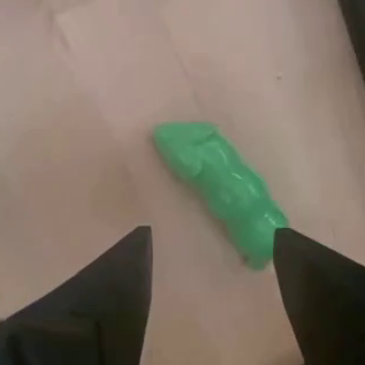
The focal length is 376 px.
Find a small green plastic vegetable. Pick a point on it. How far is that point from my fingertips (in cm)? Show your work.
Where the fingertips would meet: pixel (206, 249), depth ≈ 10.9 cm
Small green plastic vegetable: pixel (220, 191), depth ≈ 17.0 cm
Forward = object depth - fingertip depth = 17.0 - 10.9 = 6.1 cm
Right of the fingertips ≈ 1.2 cm
Down from the fingertips ≈ -1.6 cm
Distance = √(forward² + right² + down²) = √(6.1² + 1.2² + (-1.6)²) = 6.4 cm
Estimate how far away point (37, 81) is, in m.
0.166
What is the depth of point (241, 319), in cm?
20.5
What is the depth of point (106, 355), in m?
0.070
